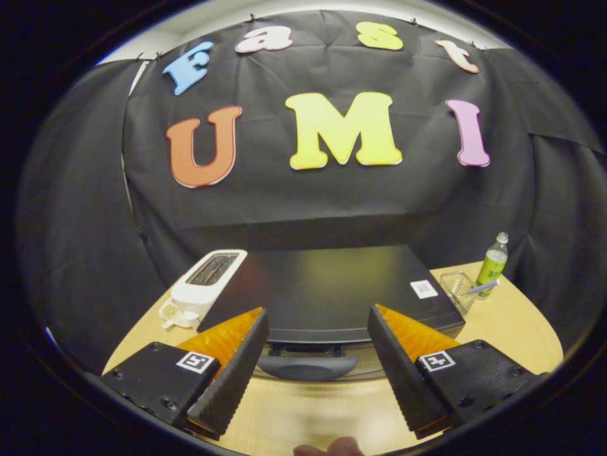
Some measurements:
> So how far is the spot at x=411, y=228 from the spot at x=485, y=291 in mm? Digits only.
339
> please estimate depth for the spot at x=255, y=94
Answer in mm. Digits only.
552
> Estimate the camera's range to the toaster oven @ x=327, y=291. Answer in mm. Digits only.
254
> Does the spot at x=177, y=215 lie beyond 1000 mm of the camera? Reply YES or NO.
NO
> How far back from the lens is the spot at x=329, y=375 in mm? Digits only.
130
